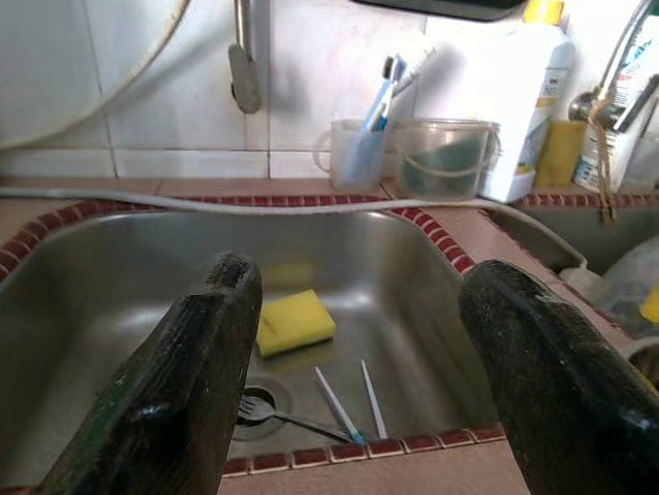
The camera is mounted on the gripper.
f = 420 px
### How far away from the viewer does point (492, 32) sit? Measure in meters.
0.526 meters or so.

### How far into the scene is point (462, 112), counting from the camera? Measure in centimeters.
Depth: 56.9 centimeters.

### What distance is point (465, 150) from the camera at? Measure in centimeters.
46.7 centimeters or so.

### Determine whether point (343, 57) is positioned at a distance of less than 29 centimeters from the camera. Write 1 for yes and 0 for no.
0

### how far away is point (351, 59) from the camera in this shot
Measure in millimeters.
510 millimeters.

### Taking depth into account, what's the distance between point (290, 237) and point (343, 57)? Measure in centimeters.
Straight line: 23.2 centimeters.

